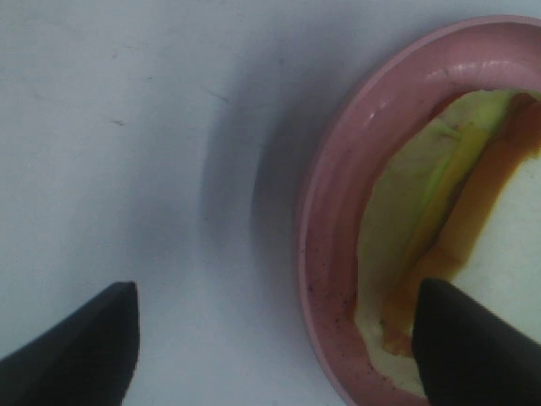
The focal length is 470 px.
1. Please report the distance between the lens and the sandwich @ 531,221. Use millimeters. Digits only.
198
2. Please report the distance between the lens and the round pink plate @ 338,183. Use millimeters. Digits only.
214
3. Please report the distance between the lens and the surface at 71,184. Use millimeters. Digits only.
187
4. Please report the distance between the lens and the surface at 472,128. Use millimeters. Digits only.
210
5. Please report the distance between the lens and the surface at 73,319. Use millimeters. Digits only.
96
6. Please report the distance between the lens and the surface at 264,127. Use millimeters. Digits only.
208
